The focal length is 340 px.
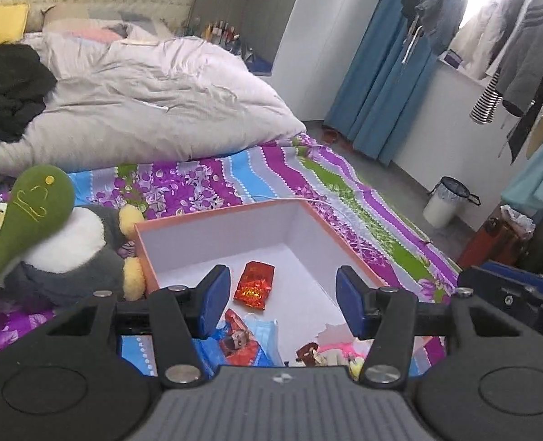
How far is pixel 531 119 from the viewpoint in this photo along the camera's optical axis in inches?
40.06

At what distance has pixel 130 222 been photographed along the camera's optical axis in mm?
486

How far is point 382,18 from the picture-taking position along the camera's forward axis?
2013 mm

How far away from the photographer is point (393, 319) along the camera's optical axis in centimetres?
8.5

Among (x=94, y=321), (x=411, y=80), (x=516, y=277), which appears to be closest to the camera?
(x=94, y=321)

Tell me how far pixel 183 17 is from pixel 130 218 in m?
1.775

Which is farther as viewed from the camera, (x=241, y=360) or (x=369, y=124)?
(x=369, y=124)

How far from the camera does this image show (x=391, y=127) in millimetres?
2268

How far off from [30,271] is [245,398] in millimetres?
462

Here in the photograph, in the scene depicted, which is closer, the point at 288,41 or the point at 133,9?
the point at 133,9

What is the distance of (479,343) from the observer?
64 millimetres

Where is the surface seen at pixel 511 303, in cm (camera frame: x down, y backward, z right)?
(5.0, -15.2, 13.4)

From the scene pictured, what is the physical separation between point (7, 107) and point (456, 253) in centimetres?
225.5

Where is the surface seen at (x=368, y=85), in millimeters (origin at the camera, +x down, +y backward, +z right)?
(-998, -2305, 719)

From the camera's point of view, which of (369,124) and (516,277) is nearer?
(516,277)

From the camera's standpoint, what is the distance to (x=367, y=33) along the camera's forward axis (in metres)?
2.122

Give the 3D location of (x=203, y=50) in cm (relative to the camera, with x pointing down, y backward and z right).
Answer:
(-68.8, -124.5, -28.5)

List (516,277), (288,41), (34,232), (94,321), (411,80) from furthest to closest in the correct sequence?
(411,80) → (288,41) → (34,232) → (516,277) → (94,321)

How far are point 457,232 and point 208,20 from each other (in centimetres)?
217.9

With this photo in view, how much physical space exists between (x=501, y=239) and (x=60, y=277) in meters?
1.784

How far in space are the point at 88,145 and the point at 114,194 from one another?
0.381 ft

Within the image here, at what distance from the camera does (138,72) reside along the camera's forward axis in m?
0.944

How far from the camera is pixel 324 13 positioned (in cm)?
182.0
